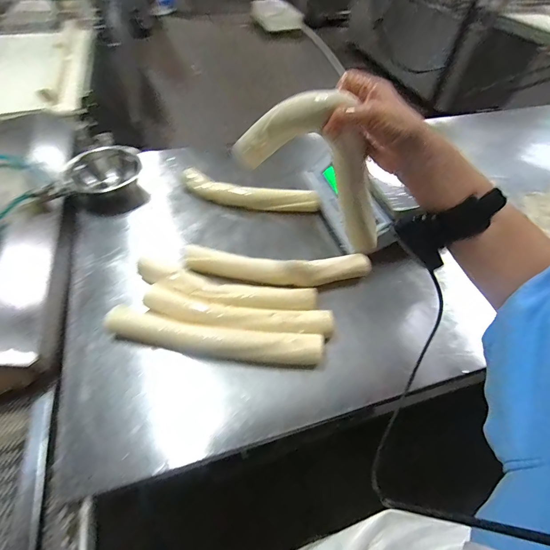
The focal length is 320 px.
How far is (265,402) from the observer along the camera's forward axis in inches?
19.20

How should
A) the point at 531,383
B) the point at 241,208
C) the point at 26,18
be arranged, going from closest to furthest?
the point at 531,383
the point at 241,208
the point at 26,18

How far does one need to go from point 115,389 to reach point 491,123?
4.525 ft

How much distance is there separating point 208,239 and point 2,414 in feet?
1.435

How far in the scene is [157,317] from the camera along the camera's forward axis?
53.8cm

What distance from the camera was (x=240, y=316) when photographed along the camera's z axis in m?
0.542

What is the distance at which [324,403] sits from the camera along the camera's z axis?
19.70 inches

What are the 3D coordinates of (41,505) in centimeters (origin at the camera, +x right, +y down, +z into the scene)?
(-29.7, 29.4, 41.2)

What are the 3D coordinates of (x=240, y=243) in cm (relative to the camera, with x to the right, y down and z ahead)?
(-7.2, -6.7, 67.6)

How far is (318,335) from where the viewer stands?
0.529 metres

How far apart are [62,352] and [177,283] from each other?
0.695 ft

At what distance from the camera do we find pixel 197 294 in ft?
1.842

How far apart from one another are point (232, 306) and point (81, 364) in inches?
9.97

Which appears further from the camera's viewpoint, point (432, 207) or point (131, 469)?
point (131, 469)

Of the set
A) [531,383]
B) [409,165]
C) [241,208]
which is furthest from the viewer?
[241,208]

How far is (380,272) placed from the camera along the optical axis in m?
0.618

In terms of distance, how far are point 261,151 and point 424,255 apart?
0.800ft

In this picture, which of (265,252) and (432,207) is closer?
(432,207)

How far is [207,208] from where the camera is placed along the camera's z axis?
75.2 cm

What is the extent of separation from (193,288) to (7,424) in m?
0.325

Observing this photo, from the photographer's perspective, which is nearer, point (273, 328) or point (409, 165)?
point (409, 165)

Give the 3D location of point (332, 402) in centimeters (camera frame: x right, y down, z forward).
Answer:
(9.0, 19.9, 50.5)

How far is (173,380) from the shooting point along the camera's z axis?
0.505 meters
